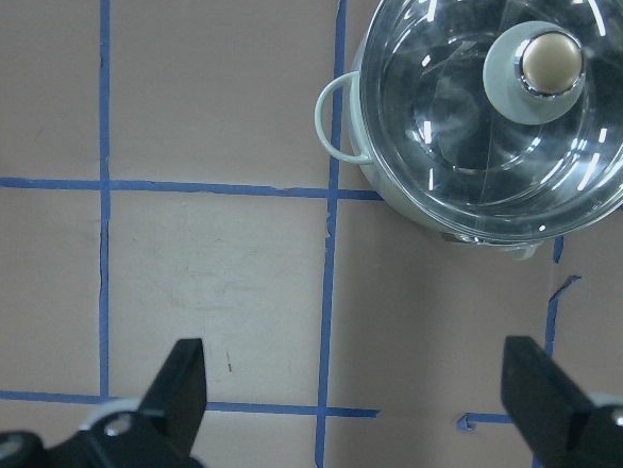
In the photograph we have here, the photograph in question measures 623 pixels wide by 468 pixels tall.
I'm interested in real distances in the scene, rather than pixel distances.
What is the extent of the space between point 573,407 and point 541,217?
31.5 cm

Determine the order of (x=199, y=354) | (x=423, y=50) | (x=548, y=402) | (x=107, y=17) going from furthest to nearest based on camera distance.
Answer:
(x=107, y=17) > (x=423, y=50) > (x=199, y=354) > (x=548, y=402)

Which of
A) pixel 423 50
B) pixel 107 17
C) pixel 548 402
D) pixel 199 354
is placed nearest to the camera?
pixel 548 402

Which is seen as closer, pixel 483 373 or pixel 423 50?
pixel 423 50

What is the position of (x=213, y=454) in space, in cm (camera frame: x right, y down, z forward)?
(-10.8, 24.3, 55.0)

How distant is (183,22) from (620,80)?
1.320ft

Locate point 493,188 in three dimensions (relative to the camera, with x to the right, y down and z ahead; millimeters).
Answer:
(172, -43, 467)

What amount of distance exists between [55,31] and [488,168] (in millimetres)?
453

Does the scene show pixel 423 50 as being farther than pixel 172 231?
No

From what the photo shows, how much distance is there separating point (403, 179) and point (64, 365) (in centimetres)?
41.9

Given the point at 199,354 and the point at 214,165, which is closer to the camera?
the point at 199,354

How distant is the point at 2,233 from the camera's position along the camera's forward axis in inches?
20.86

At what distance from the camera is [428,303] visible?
525mm

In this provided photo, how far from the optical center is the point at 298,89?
0.507m

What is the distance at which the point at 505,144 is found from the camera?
1.517 ft

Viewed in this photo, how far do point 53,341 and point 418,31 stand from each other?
19.09 inches

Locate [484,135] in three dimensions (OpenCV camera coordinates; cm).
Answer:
(16.1, -9.2, 46.0)

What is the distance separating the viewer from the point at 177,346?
13.5 cm

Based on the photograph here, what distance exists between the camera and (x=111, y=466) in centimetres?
8.7

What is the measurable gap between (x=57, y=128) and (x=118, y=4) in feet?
0.460

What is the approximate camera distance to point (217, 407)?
0.544 metres

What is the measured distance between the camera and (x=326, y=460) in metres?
0.546

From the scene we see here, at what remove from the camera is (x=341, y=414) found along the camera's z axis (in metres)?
0.540
